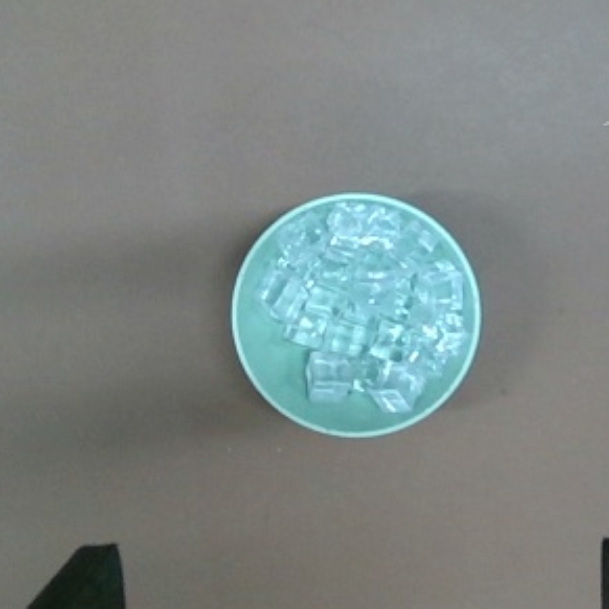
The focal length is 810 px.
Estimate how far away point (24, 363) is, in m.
0.488
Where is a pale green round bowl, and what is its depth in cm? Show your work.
Location: (275, 363)
Edges: (233, 314), (480, 314)
Size in pixels = 480 - 233 = 247 px
Real size ≈ 13.5 cm
Distance = focal length · real size / size in pixels = 810 · 13.5 / 247 = 44.3 cm
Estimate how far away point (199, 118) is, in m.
0.472
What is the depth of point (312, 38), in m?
0.468
